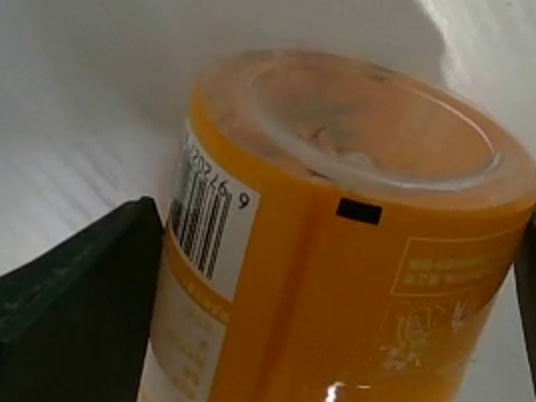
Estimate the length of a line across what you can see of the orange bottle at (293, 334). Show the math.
True span ≈ 5.3 cm
Opposite edges: (155, 307), (465, 369)
Span in pixels = sqrt((465 - 155)^2 + (369 - 307)^2) = 316 px
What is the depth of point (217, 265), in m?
0.12
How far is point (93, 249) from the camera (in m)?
0.12
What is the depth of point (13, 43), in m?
0.15
